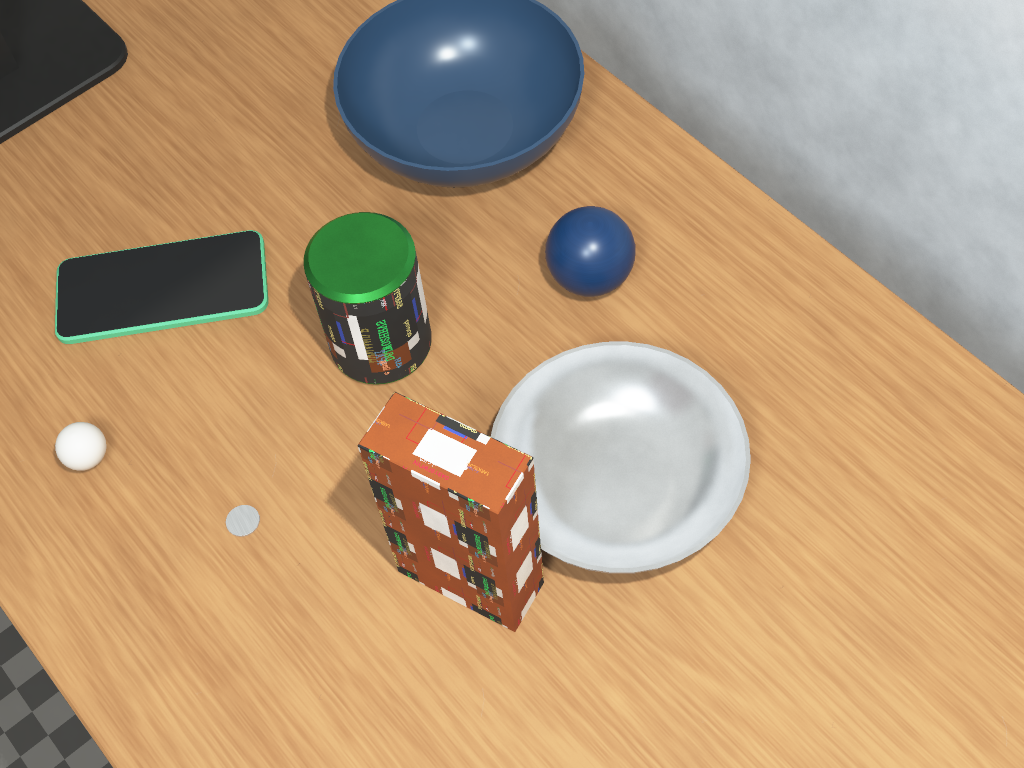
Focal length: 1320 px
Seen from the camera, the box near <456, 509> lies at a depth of 28 inches.
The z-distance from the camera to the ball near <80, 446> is 35 inches.
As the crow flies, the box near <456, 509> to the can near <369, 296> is 8 inches.
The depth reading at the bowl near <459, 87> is 42 inches.
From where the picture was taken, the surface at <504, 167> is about 38 inches away.
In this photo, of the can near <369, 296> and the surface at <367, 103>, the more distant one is the surface at <367, 103>.
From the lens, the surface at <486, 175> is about 38 inches away.
